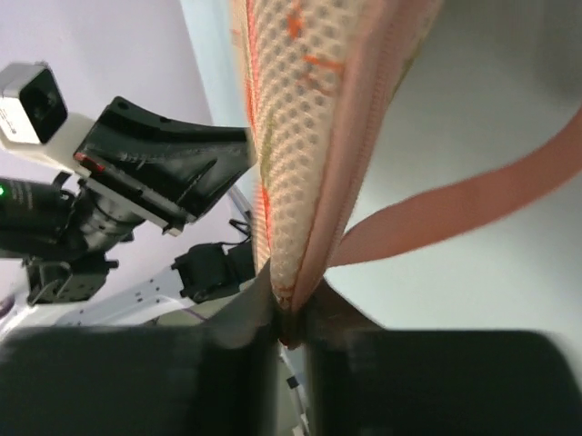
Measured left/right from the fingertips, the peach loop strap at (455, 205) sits 7.7 cm to the right.
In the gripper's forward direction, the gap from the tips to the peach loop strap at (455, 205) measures 2.8 cm.
